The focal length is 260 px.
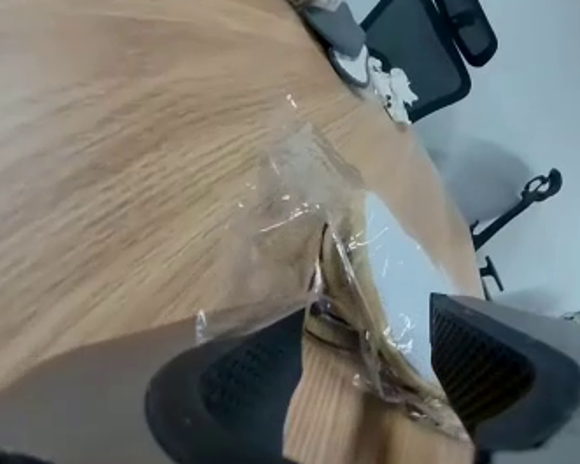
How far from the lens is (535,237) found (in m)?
1.262

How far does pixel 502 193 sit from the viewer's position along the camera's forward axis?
1.247 metres

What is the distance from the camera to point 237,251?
12.4 cm

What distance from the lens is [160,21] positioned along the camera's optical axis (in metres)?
0.123

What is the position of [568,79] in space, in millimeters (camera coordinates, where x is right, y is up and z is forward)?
(1439, 753, 736)

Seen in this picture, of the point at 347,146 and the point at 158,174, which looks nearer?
the point at 158,174

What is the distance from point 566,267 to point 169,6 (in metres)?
2.310

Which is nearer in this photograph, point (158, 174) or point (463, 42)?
point (158, 174)

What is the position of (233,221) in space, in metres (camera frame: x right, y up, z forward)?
(-0.026, 0.005, 0.128)

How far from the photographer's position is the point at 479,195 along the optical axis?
1319mm

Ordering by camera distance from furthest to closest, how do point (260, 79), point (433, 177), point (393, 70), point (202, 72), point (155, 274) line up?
point (433, 177) > point (393, 70) > point (260, 79) > point (202, 72) > point (155, 274)

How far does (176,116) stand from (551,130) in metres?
1.740

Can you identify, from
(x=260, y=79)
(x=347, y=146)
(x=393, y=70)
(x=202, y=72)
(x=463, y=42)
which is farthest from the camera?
(x=463, y=42)

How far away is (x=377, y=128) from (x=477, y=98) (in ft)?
4.018

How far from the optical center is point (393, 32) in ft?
2.322

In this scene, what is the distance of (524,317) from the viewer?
0.055 metres

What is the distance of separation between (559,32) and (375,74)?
1.371 m

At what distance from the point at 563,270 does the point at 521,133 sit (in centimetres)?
110.6

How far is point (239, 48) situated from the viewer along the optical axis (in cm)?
17.2

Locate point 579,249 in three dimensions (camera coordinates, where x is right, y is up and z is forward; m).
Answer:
(1.898, -0.245, 1.149)

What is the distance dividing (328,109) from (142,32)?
186mm

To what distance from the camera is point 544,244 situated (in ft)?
4.123

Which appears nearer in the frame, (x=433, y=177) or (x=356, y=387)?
(x=356, y=387)
